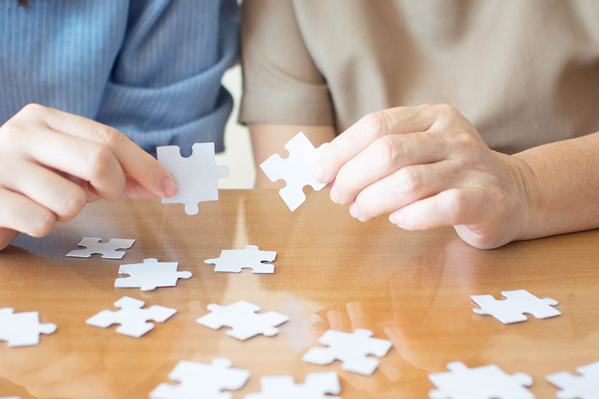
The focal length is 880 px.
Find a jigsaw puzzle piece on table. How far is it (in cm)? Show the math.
Pixel: (242, 320)
Opposite edges: (198, 318), (285, 322)
Size in pixels = √((285 - 198)² + (322 - 318)²) = 87 px
Actual size ≈ 4.7 cm
Distance = focal length · actual size / size in pixels = 880 · 4.7 / 87 = 47.5 cm
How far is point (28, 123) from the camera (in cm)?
52.5
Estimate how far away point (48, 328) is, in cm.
46.2
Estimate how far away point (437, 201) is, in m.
0.520
